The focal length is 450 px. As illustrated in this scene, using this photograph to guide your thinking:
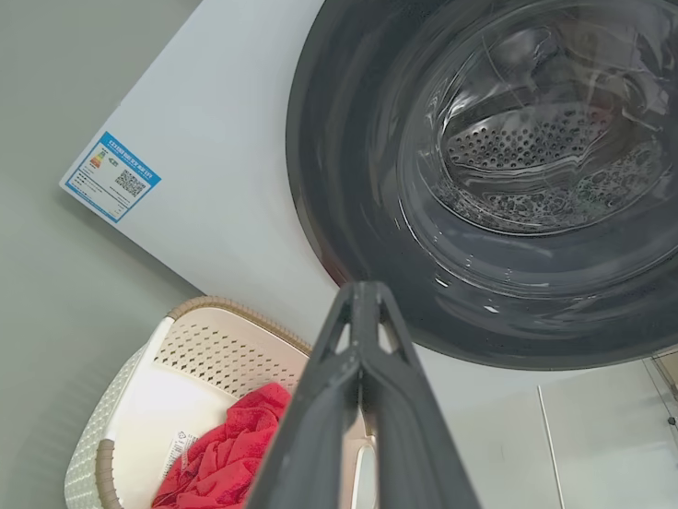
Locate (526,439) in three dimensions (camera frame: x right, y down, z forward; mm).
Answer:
(538, 530, 1230)

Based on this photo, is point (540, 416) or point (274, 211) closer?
point (274, 211)

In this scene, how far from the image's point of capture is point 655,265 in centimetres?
43.3

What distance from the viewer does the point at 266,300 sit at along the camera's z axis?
1.866 feet

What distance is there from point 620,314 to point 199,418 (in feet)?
1.56

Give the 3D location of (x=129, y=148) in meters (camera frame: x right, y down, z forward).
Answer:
(-0.212, -0.107, 0.469)

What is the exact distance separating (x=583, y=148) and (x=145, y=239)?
484 mm

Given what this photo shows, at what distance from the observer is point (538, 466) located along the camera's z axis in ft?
3.97

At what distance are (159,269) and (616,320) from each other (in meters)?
0.55

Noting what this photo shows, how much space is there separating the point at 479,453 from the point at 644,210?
759 millimetres

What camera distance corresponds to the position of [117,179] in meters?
0.50

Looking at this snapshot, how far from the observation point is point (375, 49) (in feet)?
1.13

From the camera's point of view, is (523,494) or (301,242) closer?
(301,242)

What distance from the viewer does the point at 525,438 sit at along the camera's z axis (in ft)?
4.00

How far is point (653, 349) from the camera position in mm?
466

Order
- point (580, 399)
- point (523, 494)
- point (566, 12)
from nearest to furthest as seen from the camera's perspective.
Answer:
point (566, 12) → point (523, 494) → point (580, 399)

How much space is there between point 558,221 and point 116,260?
0.51 metres

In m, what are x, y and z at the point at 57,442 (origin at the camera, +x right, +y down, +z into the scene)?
(-0.262, 0.175, 0.412)

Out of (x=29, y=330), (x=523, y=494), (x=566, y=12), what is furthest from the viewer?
(x=523, y=494)

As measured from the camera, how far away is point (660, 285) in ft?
1.43

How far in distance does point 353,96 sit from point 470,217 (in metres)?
0.18

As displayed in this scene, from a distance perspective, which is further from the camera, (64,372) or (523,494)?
(523,494)

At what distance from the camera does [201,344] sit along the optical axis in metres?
0.46
